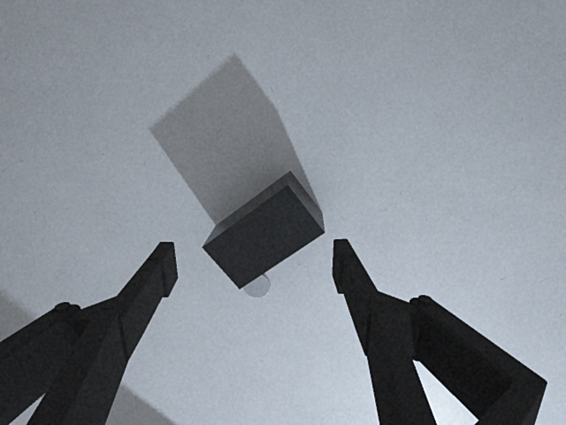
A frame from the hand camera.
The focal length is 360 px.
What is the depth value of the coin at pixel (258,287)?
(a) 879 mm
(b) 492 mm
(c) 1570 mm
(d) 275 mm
(d) 275 mm
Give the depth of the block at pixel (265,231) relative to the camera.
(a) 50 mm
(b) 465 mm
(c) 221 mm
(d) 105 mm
(c) 221 mm
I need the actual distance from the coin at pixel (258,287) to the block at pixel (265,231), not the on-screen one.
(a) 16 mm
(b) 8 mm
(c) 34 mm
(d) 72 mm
(d) 72 mm
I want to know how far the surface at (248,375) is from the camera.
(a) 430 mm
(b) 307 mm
(b) 307 mm
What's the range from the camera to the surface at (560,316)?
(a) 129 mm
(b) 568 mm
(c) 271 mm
(c) 271 mm
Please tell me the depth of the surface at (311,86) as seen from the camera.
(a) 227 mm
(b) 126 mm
(a) 227 mm
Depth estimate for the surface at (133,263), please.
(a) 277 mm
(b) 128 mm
(a) 277 mm
